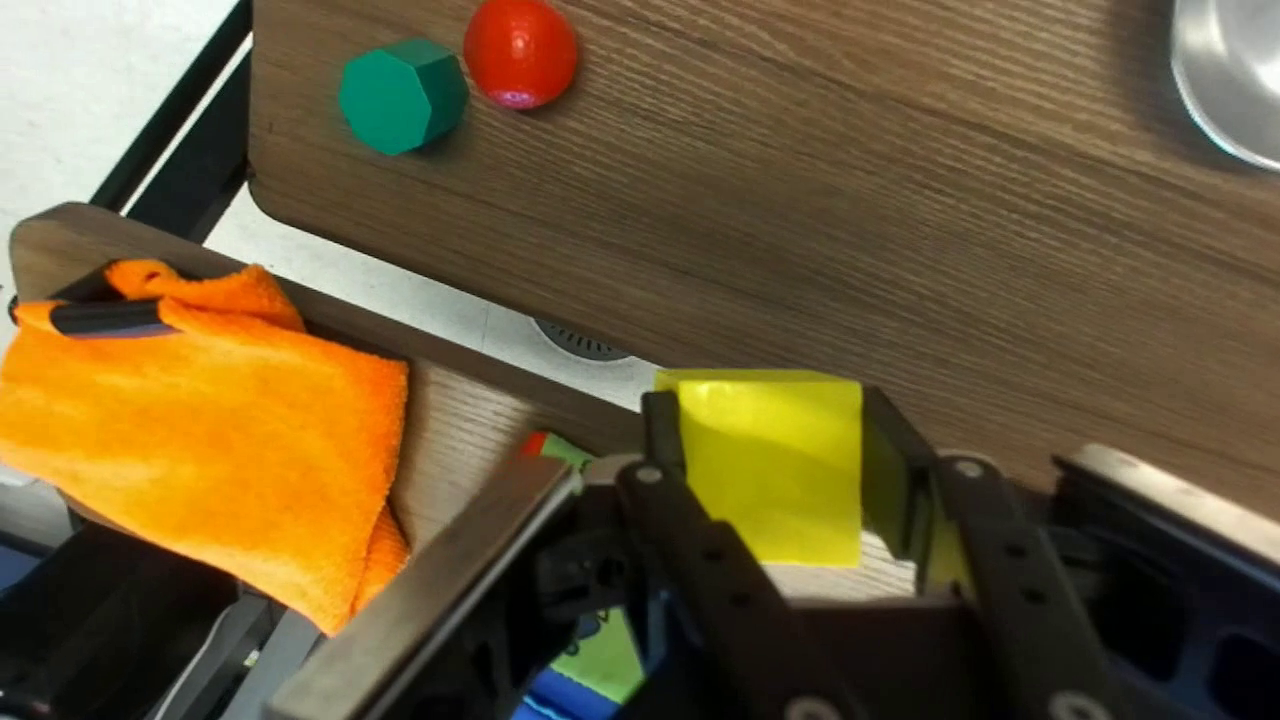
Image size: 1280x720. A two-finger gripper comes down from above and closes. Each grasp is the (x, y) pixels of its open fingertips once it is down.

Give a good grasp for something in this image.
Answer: [[384, 17], [450, 158]]

